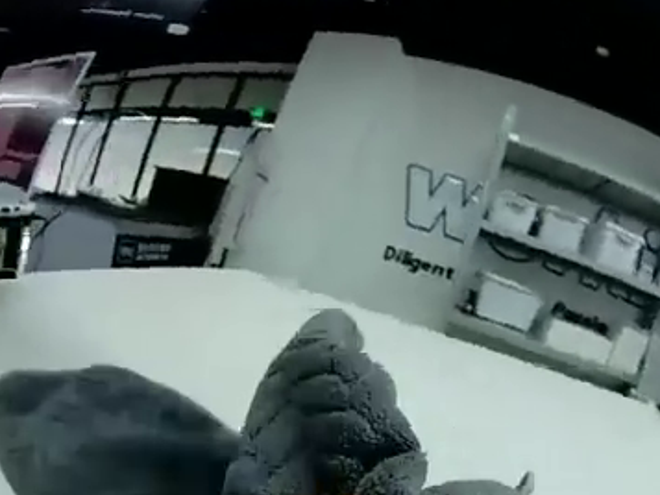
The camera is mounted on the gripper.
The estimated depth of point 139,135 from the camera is 4.55 m.
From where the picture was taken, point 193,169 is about 4.18 m away.
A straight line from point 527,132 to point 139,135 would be 4.42 m long.
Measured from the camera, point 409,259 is 2.79 m away.
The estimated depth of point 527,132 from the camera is 2.62 m.
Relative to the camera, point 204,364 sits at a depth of 0.44 m.
